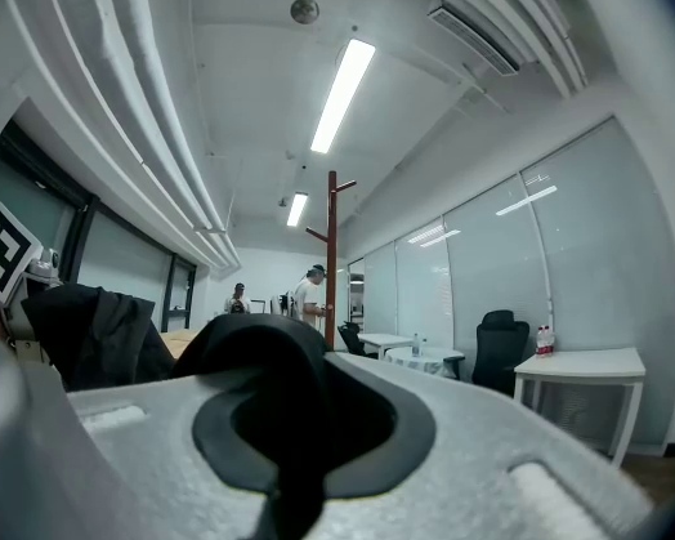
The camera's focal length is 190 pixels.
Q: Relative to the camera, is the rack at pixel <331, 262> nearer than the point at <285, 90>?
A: Yes
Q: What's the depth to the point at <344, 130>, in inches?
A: About 90.8 in
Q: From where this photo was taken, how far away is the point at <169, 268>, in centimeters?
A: About 236.9 cm
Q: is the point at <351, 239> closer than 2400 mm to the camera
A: No
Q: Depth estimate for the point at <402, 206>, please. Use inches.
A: About 130.5 in
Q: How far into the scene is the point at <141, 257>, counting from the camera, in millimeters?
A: About 1671 mm
